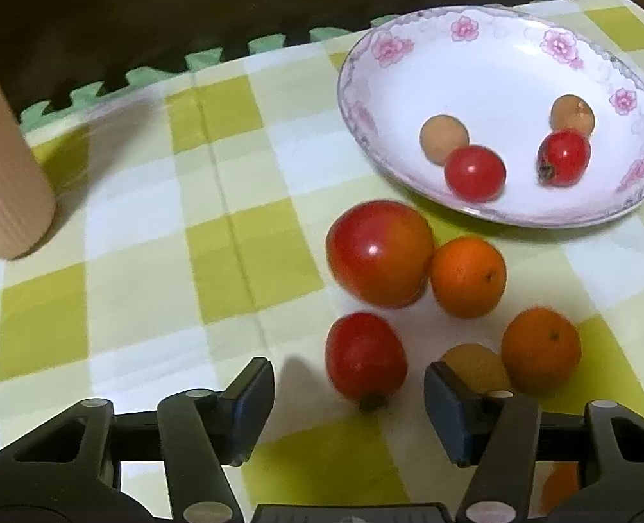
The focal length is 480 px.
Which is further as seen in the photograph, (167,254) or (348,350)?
(167,254)

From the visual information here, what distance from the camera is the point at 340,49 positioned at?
31.0cm

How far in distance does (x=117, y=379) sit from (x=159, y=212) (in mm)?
92

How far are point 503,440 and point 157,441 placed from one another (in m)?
0.070

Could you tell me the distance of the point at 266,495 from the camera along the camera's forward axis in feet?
0.530

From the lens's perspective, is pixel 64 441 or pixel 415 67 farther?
pixel 415 67

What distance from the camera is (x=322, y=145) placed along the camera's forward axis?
0.259m

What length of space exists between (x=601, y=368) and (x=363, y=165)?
0.155m

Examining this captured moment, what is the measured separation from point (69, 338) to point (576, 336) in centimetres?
22.1

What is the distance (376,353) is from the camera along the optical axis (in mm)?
166

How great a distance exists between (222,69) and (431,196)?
0.191 metres

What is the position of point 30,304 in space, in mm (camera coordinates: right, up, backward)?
(-150, -22, -213)

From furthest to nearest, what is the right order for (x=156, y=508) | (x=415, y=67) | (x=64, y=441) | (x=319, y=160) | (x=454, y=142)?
(x=415, y=67)
(x=319, y=160)
(x=454, y=142)
(x=156, y=508)
(x=64, y=441)

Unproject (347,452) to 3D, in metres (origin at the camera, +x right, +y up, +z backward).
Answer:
(0.009, -0.071, -0.170)

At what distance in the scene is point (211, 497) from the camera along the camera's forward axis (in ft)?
0.219

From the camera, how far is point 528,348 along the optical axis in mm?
165

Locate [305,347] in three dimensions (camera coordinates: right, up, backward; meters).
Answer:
(-0.007, -0.035, -0.195)

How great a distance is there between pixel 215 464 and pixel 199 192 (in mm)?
191

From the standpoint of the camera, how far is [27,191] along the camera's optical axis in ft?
0.703

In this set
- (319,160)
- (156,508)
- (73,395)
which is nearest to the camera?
(156,508)

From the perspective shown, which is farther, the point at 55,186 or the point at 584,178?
the point at 55,186

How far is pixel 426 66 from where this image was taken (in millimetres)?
276

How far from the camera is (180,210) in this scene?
9.49 inches
